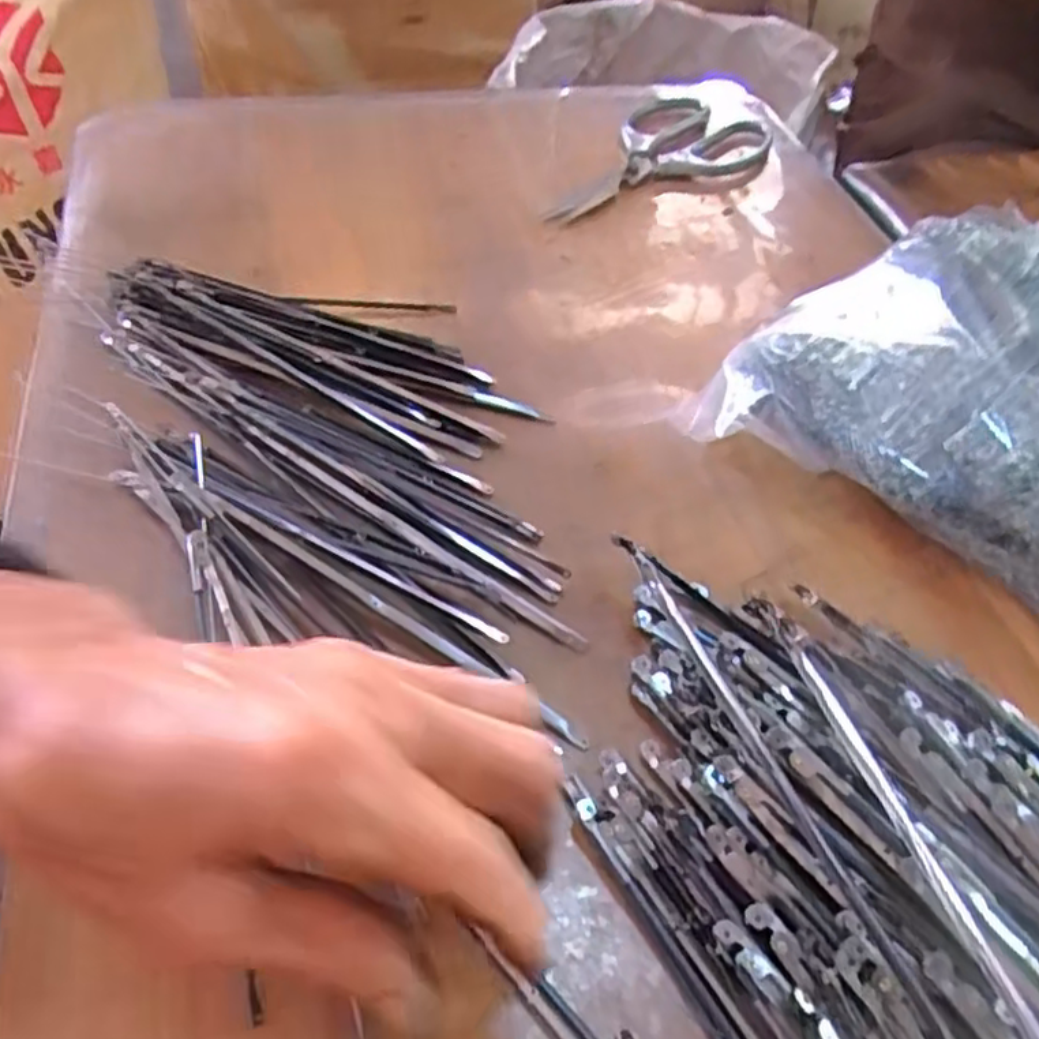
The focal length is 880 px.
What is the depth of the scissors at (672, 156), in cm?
58.2
